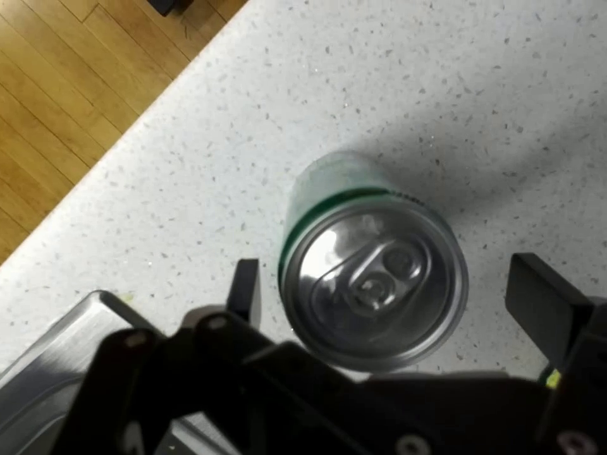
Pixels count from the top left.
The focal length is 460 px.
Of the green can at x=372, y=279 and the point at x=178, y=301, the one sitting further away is the point at x=178, y=301.
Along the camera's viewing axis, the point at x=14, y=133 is 1144 millimeters out.
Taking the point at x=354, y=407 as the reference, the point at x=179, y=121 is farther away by 143 millimeters.
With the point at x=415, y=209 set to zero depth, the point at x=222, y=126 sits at 97 millimeters.
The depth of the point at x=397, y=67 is 219 millimeters.
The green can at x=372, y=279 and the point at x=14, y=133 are 1279 millimeters apart.
